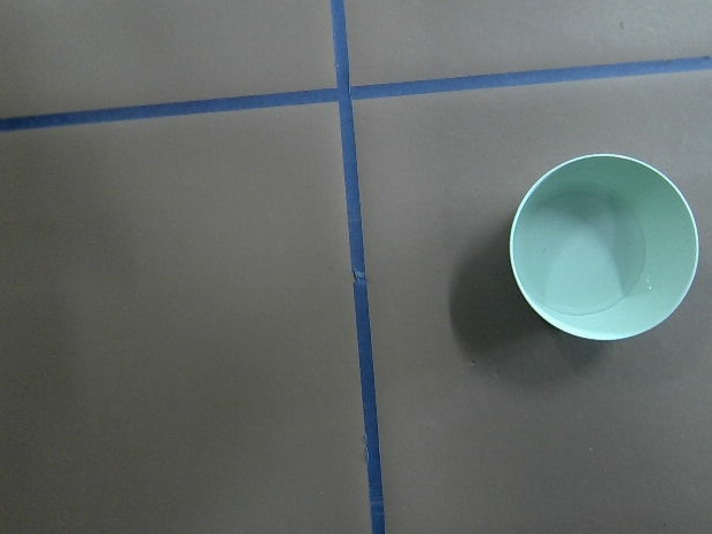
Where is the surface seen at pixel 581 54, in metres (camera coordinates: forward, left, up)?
(0.389, -0.165, 0.155)

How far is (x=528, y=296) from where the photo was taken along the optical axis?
0.352 m

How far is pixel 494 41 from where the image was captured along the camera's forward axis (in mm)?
391

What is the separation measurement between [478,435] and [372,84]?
269mm

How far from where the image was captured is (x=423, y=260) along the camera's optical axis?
0.392 m

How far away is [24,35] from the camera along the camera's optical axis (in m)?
0.400

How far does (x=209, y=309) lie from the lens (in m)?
0.394

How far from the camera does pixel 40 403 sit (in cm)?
39.7

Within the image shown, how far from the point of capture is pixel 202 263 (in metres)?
0.395

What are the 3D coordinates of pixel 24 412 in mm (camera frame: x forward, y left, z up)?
(397, 246, -108)

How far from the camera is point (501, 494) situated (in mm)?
388

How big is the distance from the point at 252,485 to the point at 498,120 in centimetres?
32.3

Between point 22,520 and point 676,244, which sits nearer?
point 676,244

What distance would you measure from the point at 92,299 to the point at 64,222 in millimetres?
61

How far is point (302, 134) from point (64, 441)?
0.287 m

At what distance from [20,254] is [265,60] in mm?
232

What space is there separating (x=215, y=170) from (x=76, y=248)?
0.118m

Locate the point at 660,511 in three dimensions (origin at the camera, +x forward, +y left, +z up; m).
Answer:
(0.385, -0.222, -0.178)

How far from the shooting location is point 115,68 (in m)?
0.397
